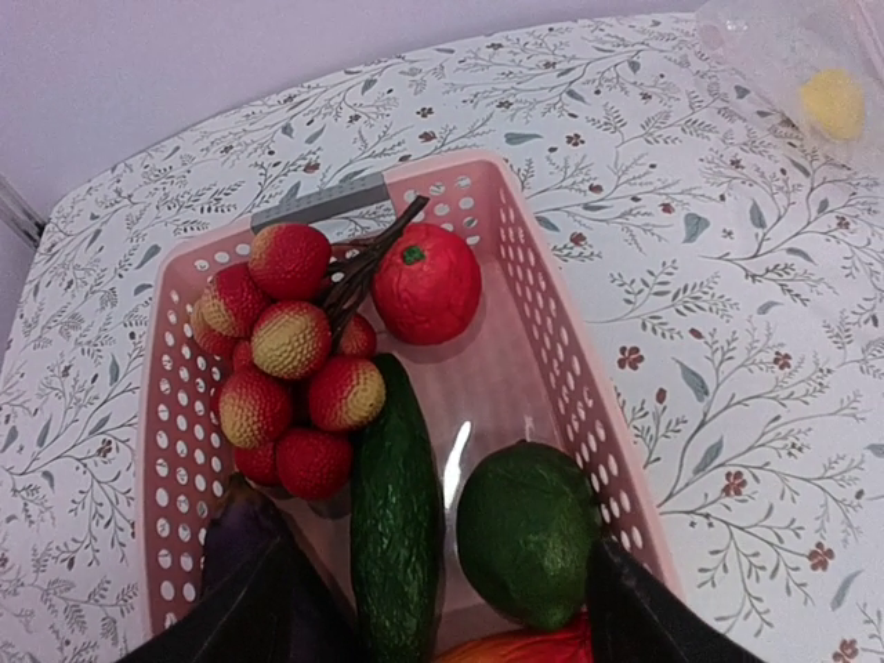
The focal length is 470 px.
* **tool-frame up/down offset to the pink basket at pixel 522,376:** 0.05 m down
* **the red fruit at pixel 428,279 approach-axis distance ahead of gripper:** 0.16 m
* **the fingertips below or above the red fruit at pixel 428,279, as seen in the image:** below
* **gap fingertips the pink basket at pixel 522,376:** 0.18 m
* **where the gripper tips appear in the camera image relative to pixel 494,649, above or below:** above
